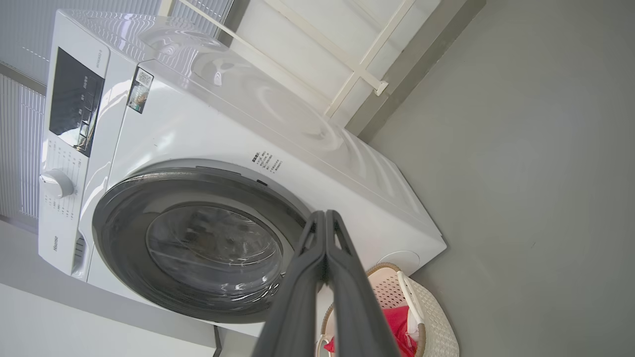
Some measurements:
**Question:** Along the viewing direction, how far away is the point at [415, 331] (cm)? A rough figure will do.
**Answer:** 42 cm

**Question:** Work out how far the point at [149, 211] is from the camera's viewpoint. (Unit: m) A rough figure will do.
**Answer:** 0.43 m

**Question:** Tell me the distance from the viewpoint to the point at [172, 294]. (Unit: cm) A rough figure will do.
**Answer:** 56 cm

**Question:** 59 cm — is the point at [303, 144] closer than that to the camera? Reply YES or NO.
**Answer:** YES

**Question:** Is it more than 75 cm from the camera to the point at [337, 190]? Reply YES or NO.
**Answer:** NO

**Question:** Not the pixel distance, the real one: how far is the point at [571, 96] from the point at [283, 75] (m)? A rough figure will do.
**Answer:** 0.96 m

